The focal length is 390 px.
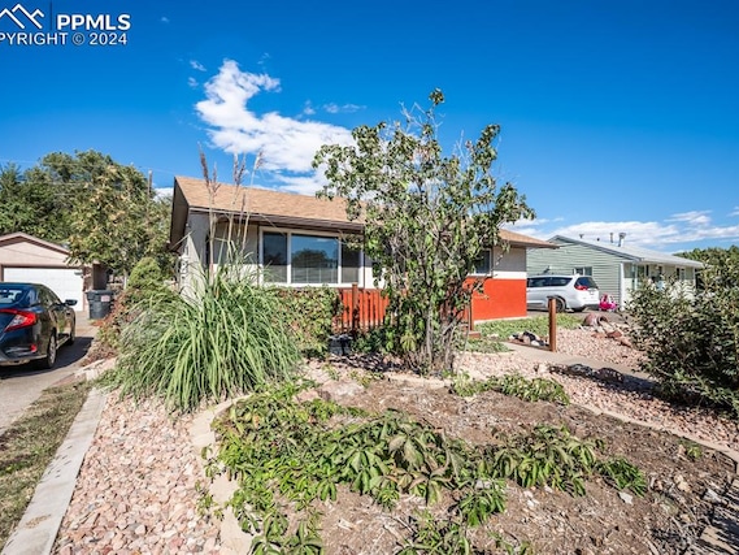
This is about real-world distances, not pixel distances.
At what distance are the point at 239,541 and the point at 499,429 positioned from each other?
187cm

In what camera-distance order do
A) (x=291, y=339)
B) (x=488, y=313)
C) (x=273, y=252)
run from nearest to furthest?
(x=291, y=339)
(x=273, y=252)
(x=488, y=313)

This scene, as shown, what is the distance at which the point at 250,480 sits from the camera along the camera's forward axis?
7.35 feet

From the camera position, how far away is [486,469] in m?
2.24

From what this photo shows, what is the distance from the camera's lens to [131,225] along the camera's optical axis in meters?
14.5

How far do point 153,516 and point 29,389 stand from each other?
4.82 meters

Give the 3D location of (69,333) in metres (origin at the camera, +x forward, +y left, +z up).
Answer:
(8.37, 6.28, -1.16)

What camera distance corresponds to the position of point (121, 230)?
14.4 m

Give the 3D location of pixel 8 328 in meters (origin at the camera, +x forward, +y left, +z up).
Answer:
(5.86, 5.26, -0.74)

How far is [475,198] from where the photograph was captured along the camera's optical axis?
14.2ft

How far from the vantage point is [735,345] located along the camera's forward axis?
352 cm

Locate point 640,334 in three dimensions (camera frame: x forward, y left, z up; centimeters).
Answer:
(437, -314, -66)

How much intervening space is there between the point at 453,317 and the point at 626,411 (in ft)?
6.64

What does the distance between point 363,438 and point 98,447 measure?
2.23 metres

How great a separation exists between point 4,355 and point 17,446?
320 centimetres

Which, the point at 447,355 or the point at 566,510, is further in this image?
the point at 447,355

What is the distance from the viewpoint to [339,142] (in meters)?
5.02

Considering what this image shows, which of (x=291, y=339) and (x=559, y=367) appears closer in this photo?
(x=291, y=339)

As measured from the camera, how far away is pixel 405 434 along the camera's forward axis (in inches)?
92.7

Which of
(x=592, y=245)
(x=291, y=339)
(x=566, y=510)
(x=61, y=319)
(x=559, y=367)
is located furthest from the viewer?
(x=592, y=245)

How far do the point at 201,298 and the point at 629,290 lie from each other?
487 centimetres

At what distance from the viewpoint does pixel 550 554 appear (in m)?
1.69

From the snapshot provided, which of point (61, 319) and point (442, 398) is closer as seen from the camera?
point (442, 398)
